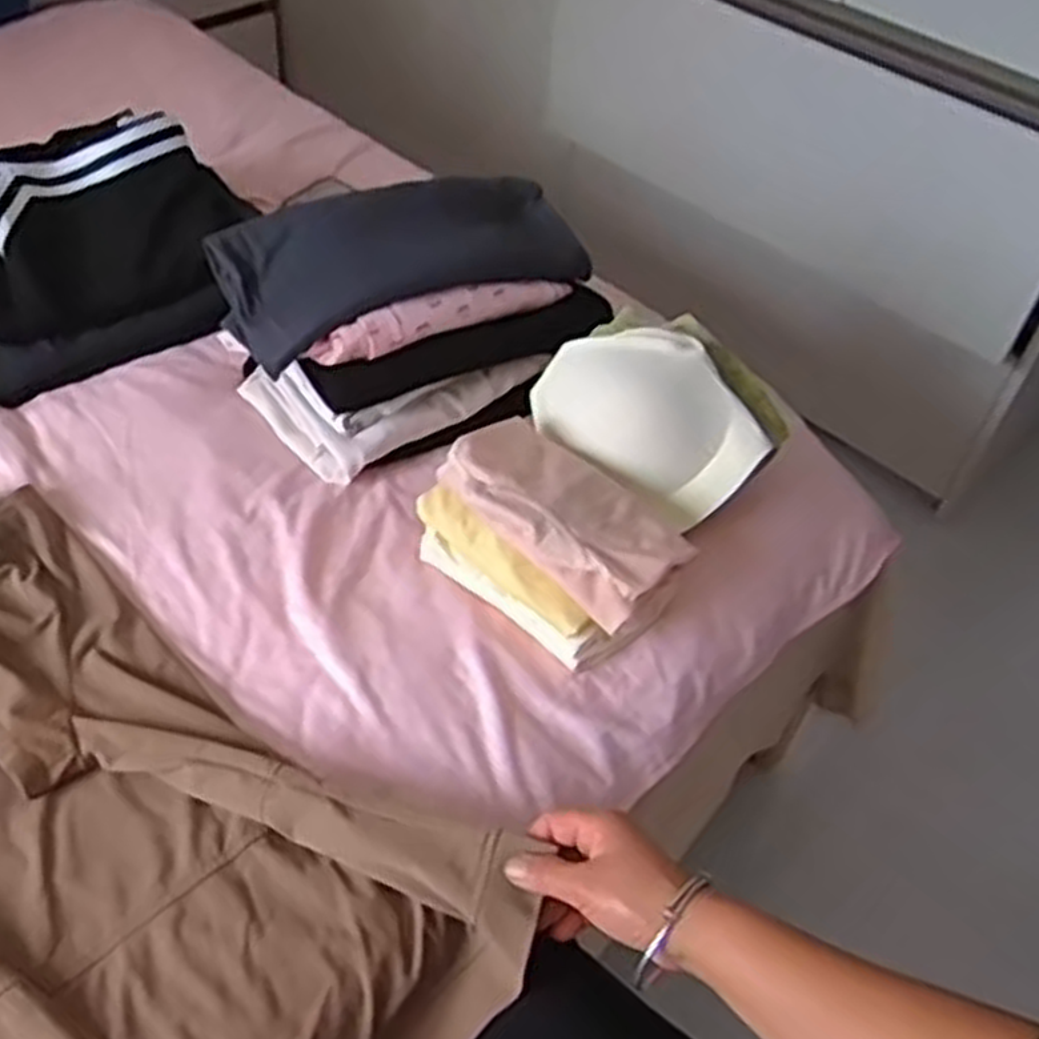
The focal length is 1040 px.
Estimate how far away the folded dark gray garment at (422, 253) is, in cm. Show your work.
Edge pixels: (225, 327), (567, 223)
True size ≈ 30.4 cm
Size in the image = √((567 - 225)² + (327 - 223)²) = 357 px
Distance from the camera = focal length · true size / size in the image = 1040 · 30.4 / 357 = 88.6 cm
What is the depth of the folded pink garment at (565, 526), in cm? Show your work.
Edge pixels: (465, 435), (646, 597)
True size ≈ 18.5 cm
Size in the image = √((646 - 465)² + (597 - 435)²) = 243 px
Distance from the camera = focal length · true size / size in the image = 1040 · 18.5 / 243 = 79.2 cm
